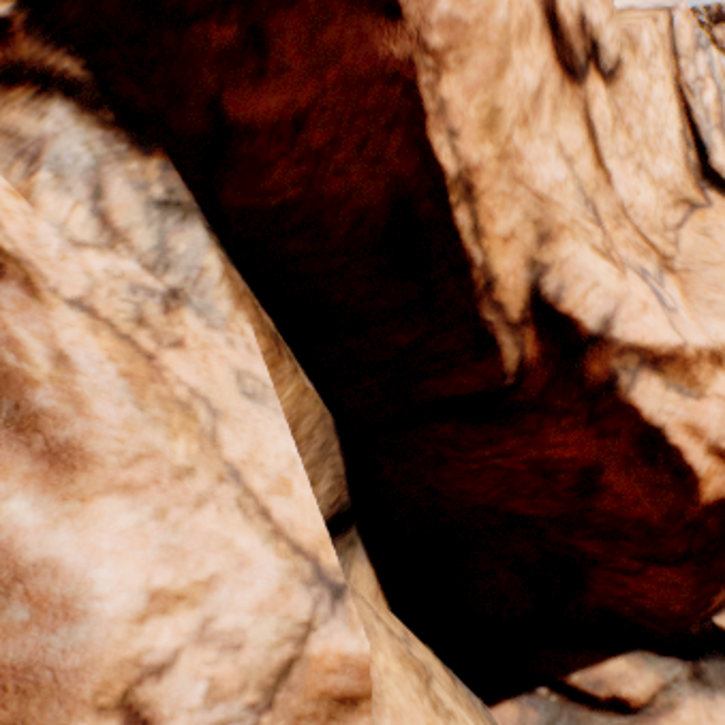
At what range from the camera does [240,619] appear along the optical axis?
380 cm

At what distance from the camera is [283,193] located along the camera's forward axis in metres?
5.78

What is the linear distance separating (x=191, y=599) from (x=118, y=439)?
992 mm

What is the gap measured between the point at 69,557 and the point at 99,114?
3.31 m

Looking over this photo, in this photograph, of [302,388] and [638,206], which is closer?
[302,388]

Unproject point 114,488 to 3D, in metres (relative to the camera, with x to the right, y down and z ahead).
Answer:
(-1.37, 0.71, 3.74)

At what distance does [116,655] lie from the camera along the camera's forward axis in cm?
350

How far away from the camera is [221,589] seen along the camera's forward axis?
12.5ft

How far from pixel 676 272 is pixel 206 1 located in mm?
5442

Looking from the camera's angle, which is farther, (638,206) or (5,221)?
(638,206)

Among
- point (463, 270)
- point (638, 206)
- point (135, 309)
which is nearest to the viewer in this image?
point (135, 309)

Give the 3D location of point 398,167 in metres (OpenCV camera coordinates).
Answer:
(0.28, -1.47, 5.46)

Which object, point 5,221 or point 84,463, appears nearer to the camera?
point 84,463

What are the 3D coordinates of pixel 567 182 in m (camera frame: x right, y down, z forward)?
(1.97, -1.68, 6.74)

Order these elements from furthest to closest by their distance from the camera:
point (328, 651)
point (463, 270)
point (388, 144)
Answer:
point (463, 270)
point (388, 144)
point (328, 651)

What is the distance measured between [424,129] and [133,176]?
2.20 metres

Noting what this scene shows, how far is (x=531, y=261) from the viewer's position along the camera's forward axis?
606 centimetres

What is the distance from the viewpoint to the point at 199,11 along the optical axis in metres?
5.32

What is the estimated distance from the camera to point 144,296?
4.88 meters

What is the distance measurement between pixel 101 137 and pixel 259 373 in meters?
2.06

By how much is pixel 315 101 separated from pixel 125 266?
1.88 meters

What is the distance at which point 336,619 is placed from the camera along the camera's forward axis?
4025 mm

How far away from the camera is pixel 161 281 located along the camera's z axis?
5115mm
